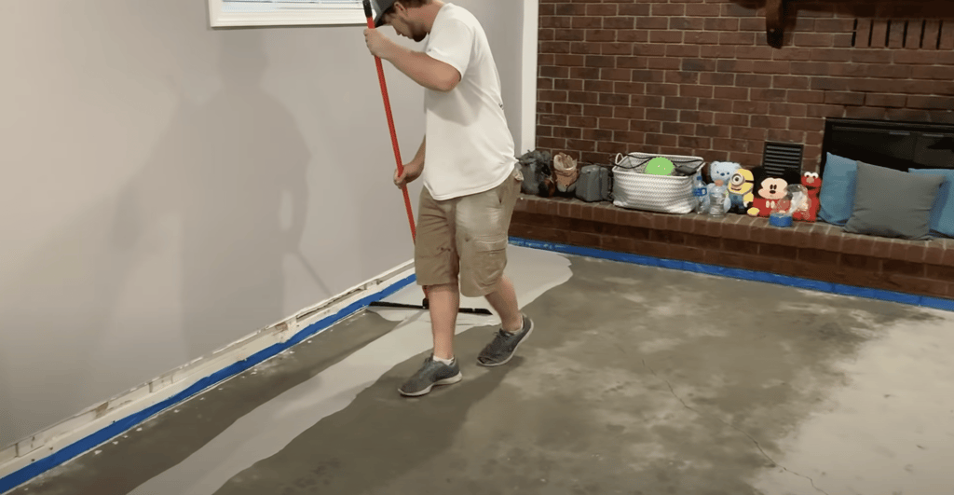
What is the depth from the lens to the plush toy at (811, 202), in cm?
411.7
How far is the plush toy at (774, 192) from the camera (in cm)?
418.0
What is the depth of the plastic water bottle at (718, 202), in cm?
422.7
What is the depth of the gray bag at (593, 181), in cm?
448.8
